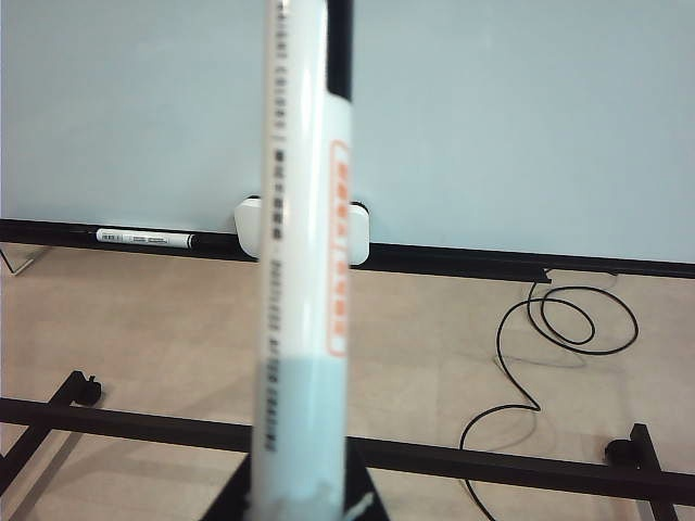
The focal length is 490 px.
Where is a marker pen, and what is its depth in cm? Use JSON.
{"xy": [306, 250], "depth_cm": 7.6}
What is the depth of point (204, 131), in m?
0.449
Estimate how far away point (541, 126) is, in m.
0.393
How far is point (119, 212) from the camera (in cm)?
52.1
